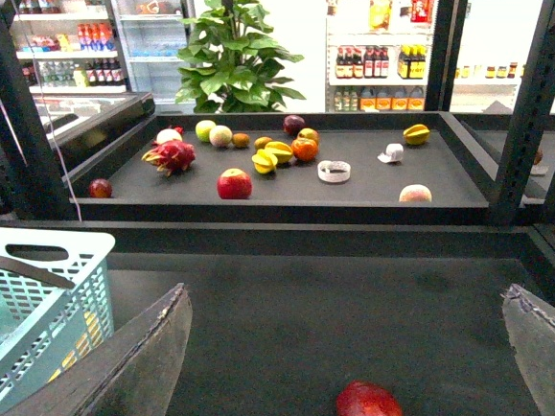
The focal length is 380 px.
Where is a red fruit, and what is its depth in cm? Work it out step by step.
Location: (369, 409)
Edges: (335, 406), (400, 406)
Size in pixels = 400 − 335 = 65 px
True size ≈ 8.3 cm
Distance = focal length × true size / size in pixels = 380 × 8.3 / 65 = 48.5 cm
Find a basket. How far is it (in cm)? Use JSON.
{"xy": [57, 300], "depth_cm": 47.2}
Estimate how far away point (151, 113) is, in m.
1.567
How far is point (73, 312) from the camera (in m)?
0.512
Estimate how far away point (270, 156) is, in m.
1.182
